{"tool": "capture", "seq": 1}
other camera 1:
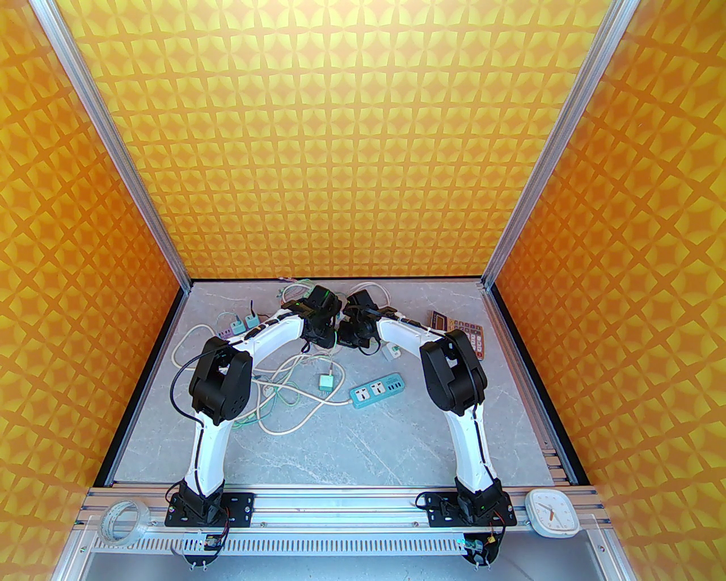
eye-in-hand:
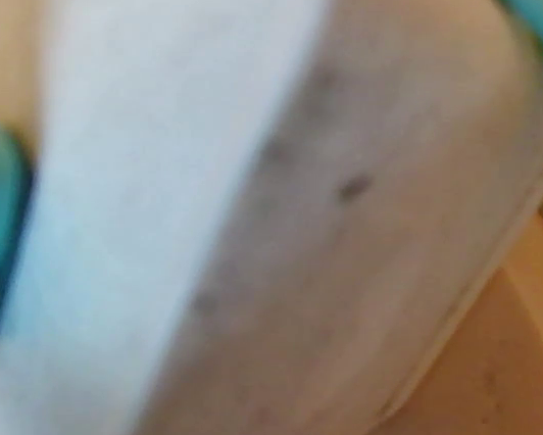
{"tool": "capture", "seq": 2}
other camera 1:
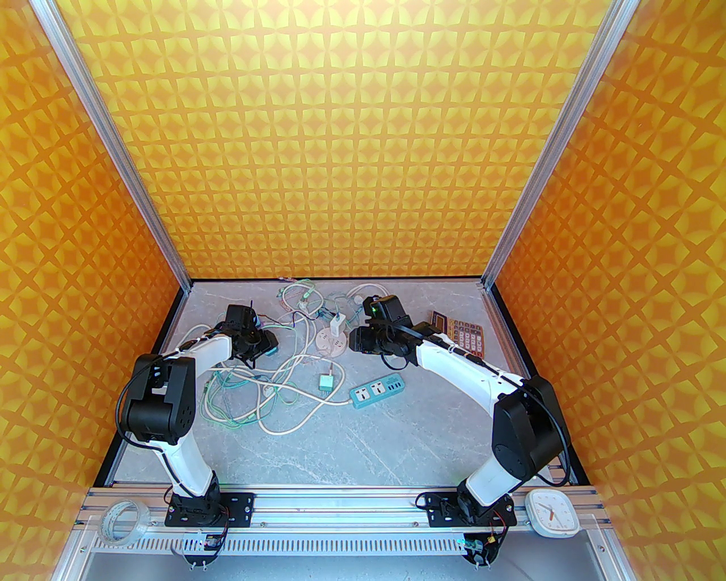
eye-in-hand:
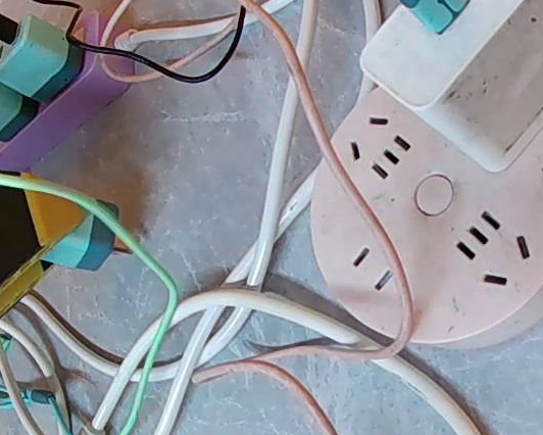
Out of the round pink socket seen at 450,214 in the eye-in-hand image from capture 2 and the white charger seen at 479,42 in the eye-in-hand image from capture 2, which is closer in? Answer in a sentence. The white charger is nearer the lens.
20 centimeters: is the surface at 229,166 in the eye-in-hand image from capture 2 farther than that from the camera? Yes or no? yes
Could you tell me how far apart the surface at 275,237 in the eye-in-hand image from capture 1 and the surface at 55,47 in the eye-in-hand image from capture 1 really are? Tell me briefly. Close to 1.8 centimeters.
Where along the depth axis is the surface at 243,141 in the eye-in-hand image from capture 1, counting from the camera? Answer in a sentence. I'd estimate 3.3 centimeters.
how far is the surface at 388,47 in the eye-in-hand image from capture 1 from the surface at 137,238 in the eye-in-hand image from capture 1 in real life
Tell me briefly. Roughly 1.7 centimeters.
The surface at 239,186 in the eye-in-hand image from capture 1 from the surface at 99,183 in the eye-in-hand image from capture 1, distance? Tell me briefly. Around 0.9 centimeters, point to point.
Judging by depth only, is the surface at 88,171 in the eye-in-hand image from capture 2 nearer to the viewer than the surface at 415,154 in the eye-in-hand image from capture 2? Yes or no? no
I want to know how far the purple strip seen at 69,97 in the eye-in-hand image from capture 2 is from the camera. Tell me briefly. Looks like 39.6 centimeters.
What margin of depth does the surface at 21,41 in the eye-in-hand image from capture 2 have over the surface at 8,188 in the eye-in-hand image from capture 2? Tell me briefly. Approximately 6.9 centimeters.
